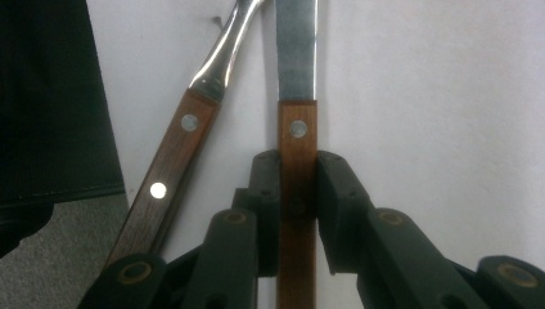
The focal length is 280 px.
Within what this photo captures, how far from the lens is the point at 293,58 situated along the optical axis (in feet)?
0.283

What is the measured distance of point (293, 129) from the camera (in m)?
0.086

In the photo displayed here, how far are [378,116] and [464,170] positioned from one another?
0.044 metres

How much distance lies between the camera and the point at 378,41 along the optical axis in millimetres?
107

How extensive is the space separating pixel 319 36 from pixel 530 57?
0.280 ft

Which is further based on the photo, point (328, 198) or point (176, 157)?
point (176, 157)

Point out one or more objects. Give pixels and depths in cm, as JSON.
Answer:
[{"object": "knife", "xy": [296, 122], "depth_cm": 8.6}]

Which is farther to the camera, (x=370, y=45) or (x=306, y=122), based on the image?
(x=370, y=45)

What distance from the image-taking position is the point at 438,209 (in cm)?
11.8

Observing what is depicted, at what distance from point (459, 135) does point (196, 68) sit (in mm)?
109

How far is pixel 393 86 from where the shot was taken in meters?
0.110

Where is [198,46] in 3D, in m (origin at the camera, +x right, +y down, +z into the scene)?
(-0.027, -0.040, 0.104)

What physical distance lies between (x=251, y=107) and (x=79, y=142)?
0.174 m

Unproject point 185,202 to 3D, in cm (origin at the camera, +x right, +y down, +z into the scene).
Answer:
(-3.5, 1.9, 11.2)

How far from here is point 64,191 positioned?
24.3cm

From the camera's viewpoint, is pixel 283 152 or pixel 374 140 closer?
pixel 283 152

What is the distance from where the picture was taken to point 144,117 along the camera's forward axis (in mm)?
107

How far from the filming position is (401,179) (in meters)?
0.115
